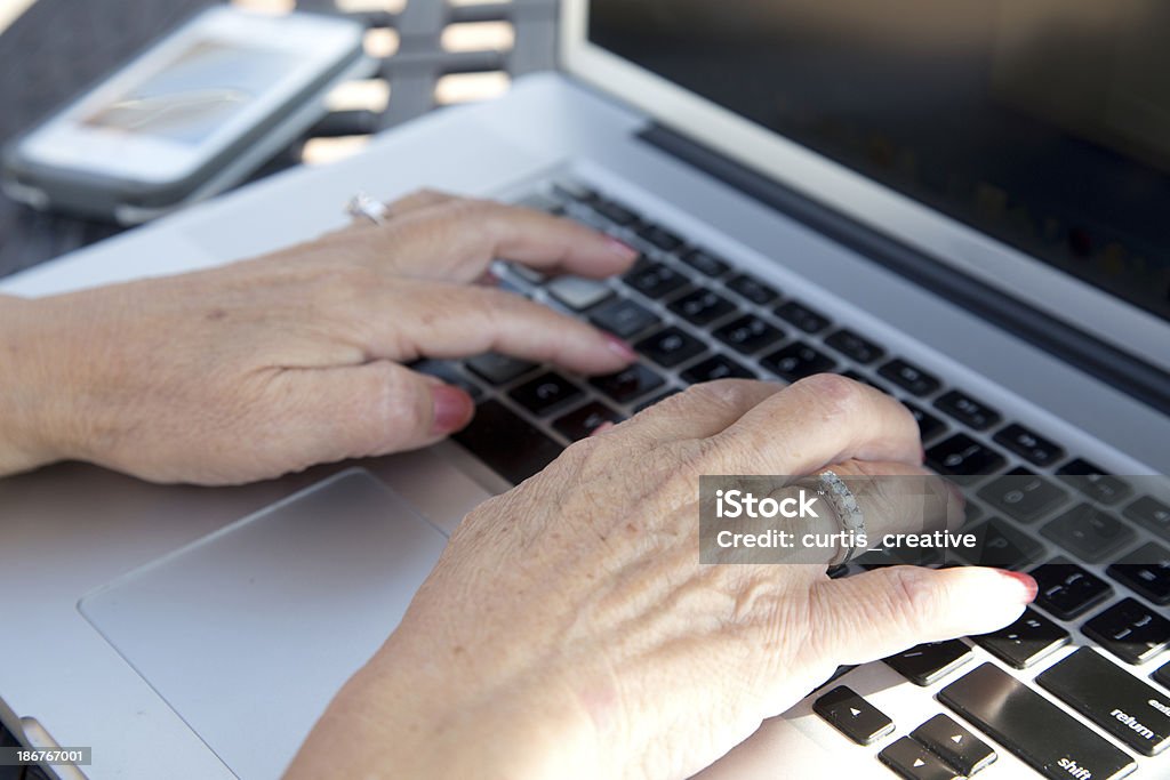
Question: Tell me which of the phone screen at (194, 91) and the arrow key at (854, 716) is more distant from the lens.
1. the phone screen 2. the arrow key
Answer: 1

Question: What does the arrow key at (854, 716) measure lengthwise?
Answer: 1.6 centimetres

